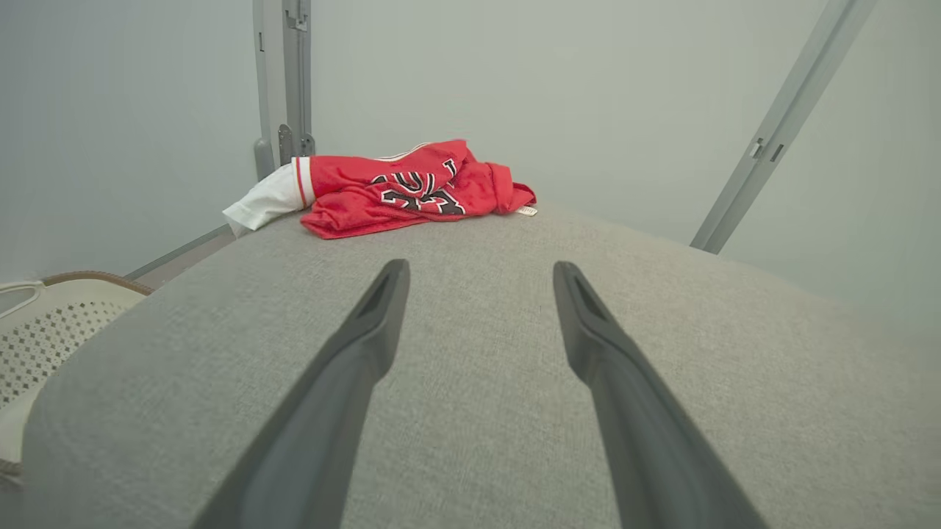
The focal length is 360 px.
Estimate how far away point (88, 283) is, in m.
0.508
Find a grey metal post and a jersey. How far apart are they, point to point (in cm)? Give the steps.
Grey metal post: at (290, 81), depth ≈ 82.8 cm
Jersey: at (396, 188), depth ≈ 39.4 cm
Offset in the image plane ≈ 47.3 cm
Depth offset = 82.8 - 39.4 = 43.4 cm
Total distance = sqrt(offset in the image plane^2 + depth offset^2) = sqrt(47.3^2 + 43.4^2) = 64.2 cm
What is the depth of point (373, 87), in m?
0.837
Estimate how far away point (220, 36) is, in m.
0.644
